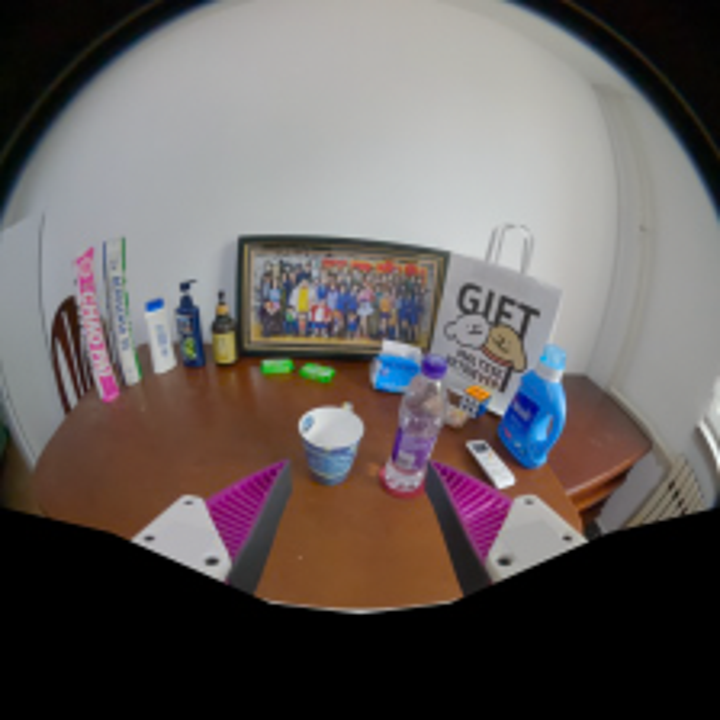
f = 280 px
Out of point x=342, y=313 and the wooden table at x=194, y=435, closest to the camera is the wooden table at x=194, y=435.
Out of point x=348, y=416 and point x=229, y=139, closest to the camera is point x=348, y=416.
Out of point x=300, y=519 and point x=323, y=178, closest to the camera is point x=300, y=519.
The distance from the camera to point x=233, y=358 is 0.71 m.
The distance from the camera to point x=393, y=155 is 0.66 m.
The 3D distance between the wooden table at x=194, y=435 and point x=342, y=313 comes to 0.51 m.
